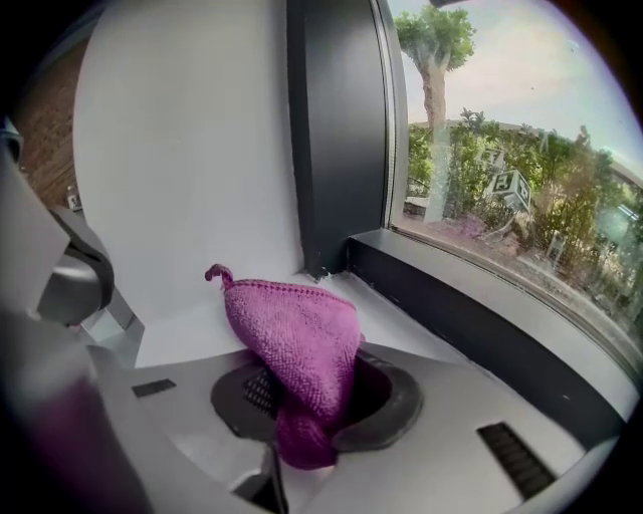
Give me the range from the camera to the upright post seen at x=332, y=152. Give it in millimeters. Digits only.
133
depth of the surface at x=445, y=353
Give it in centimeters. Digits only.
9.7
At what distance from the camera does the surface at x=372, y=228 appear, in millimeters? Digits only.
208
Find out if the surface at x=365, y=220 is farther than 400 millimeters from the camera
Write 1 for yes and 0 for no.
0
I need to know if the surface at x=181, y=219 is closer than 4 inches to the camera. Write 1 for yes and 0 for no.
0
